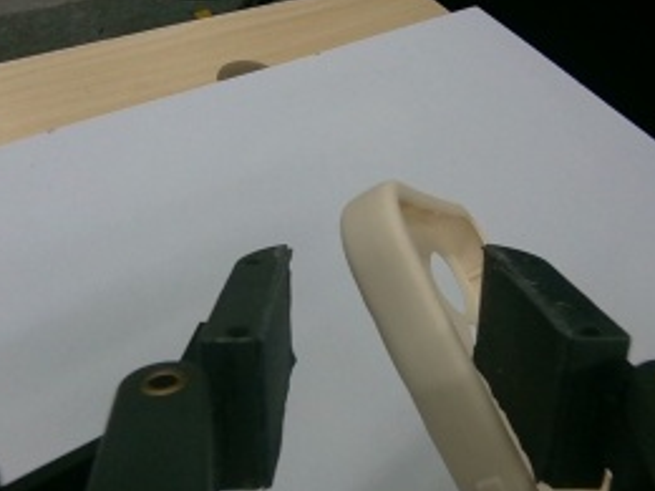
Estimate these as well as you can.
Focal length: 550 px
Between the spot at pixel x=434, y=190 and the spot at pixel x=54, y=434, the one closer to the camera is the spot at pixel x=54, y=434.
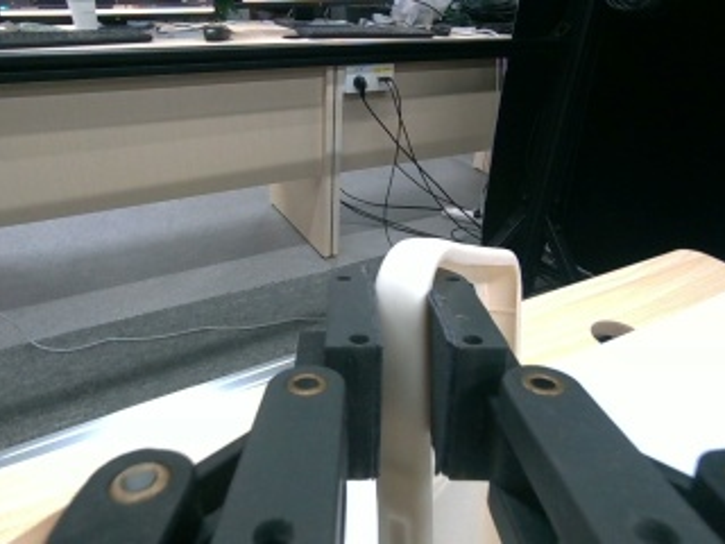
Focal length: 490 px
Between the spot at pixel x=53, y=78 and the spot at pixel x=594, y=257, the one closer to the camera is the spot at pixel x=53, y=78.
